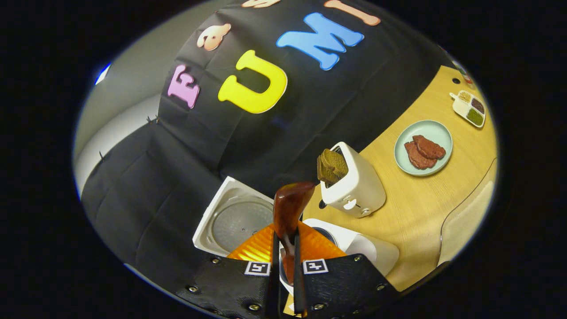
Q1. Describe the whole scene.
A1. A gripper with orange fingers holds a reddish-brown utensil over an open white appliance. To the right, a light wooden table has a white container with brownish-green contents, a pale green plate of brown meat-like pieces and a small divided dish. Black cloth covers much of the background, with colorful letters including a yellow U and a blue M.

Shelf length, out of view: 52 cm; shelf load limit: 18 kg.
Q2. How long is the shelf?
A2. 52 cm

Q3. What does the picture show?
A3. A fisheye view from a gripper holding a reddish-brown utensil near a table with food and an open white appliance, beside a black cloth with colorful letters.

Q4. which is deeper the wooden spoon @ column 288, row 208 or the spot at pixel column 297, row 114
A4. Of the wooden spoon @ column 288, row 208 and the spot at pixel column 297, row 114, the one farther from the camera is the spot at pixel column 297, row 114.

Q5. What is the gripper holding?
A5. A glossy reddish-brown utensil, likely a spoon

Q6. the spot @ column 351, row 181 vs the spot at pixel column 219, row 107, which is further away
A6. Between the spot at pixel column 219, row 107 and the spot @ column 351, row 181, the one that lies farther from the camera is the spot at pixel column 219, row 107.

